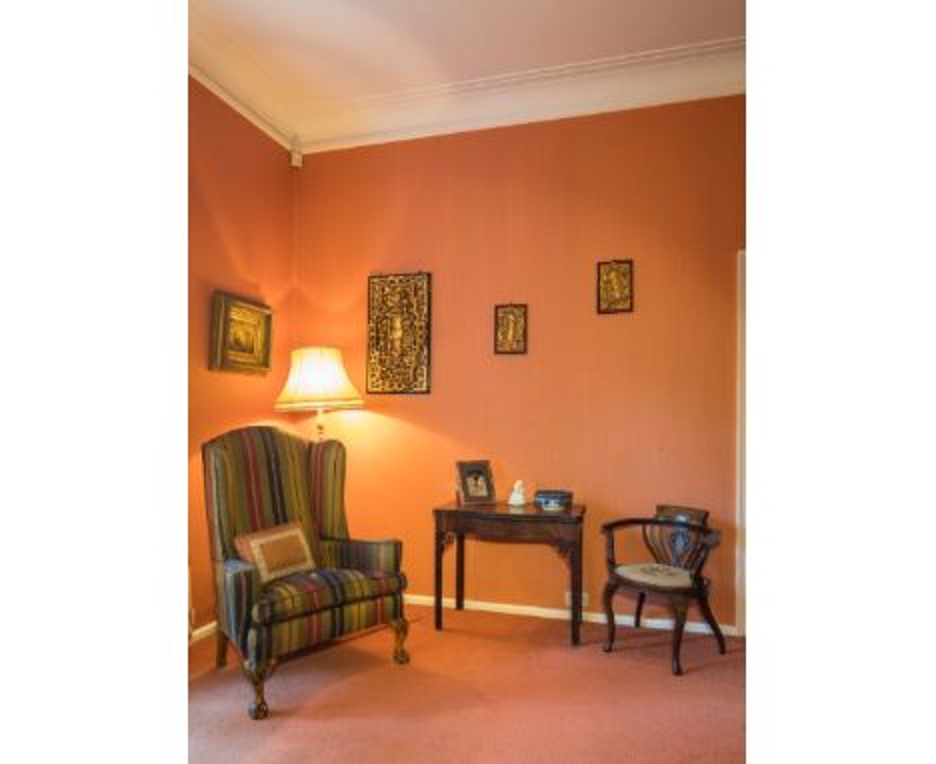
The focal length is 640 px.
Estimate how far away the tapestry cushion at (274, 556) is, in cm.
289.8
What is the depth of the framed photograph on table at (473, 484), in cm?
371.3
